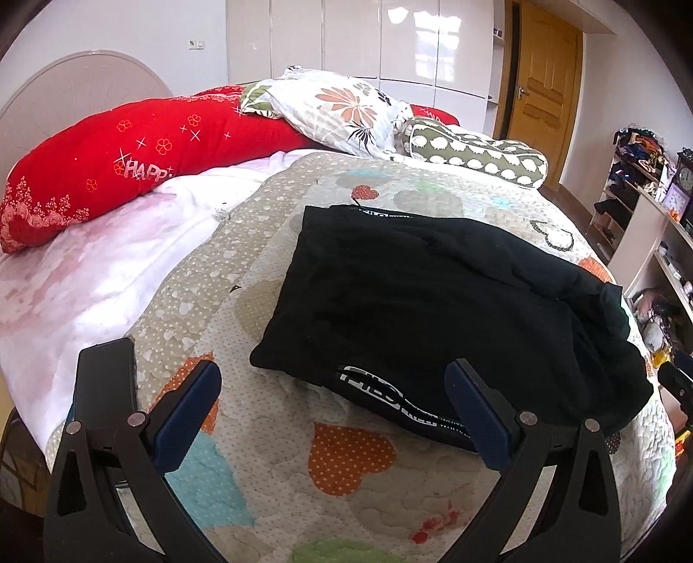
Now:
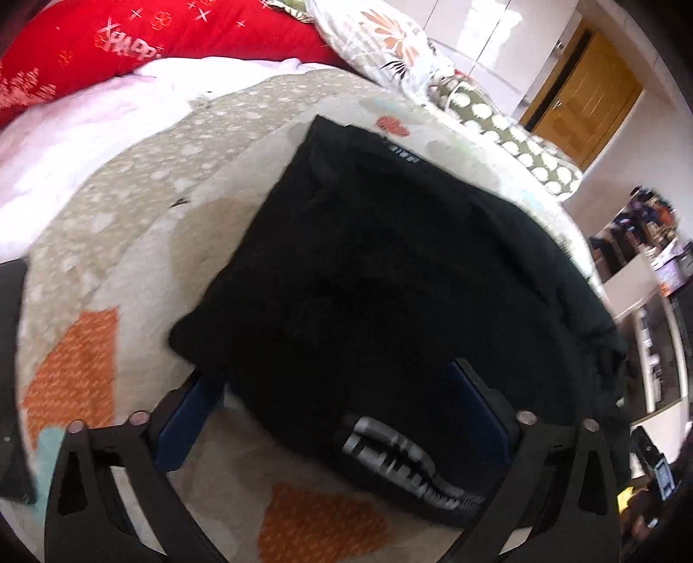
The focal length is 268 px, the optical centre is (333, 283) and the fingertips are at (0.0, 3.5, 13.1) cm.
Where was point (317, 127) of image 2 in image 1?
[308, 216]
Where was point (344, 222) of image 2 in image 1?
[335, 278]
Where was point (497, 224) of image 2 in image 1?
[448, 241]
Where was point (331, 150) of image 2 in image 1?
[320, 232]
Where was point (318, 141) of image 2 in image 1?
[311, 228]
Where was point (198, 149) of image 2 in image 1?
[233, 252]
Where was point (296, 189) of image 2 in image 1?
[303, 266]
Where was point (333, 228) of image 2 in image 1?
[328, 283]
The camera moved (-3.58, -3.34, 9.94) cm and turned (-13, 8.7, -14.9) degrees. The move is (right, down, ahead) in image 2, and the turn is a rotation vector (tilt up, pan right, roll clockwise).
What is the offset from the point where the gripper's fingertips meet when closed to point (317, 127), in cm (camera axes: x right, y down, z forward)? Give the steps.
Same point in image 1: (308, 216)
Lens distortion: too large to triangulate
Estimated depth ≈ 22.8 cm
Right of the camera ≈ -1.6 cm
Down from the camera ≈ -15.2 cm
From the fingertips = (right, down, depth) − fingertips = (-1.6, -15.2, 22.8) − (0.0, 3.5, 13.1) = (-1.6, -18.7, 9.7) cm
Would the fingertips close on that exact spot? no
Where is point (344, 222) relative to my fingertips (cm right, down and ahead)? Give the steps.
Same point in image 1: (335, 278)
Lens distortion: small
With the camera's turn undone = (335, 278) rotated by (13, -8.7, 14.9) degrees = (303, 211)
Shift in x = 303 − 344 = -41 px
Pixels from centre = 303 − 333 = -30 px
Depth = (focal length × move right − pixels from centre × move ahead) ÷ shift = (268 × (-3.58) − (-30) × 9.94) ÷ (-41) = (-959.44 − (-298.2)) ÷ (-41) = -661.24 ÷ (-41) = 16.1 cm
Right of the camera = (x − centre x) × depth ÷ focal length = (344 − 333) × 16.1 ÷ 268 = 0.7 cm
Down from the camera = (y − centre y) × depth ÷ focal length = (222 − 283) × 16.1 ÷ 268 = -3.7 cm
From the fingertips = (right, down, depth) − fingertips = (0.7, -3.7, 16.1) − (0.0, 3.5, 13.1) = (0.7, -7.2, 3.0) cm
Would the fingertips close on that exact spot? no
